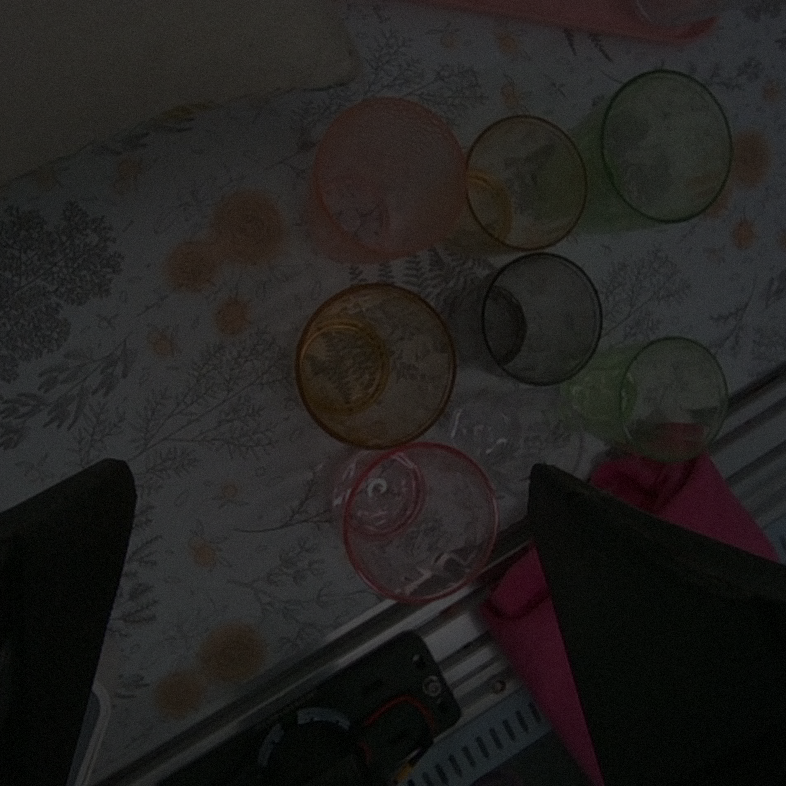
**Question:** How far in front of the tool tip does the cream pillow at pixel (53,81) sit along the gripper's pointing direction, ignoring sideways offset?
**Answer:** 7.6 in.

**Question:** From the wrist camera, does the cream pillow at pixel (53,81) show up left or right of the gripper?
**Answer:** Left.

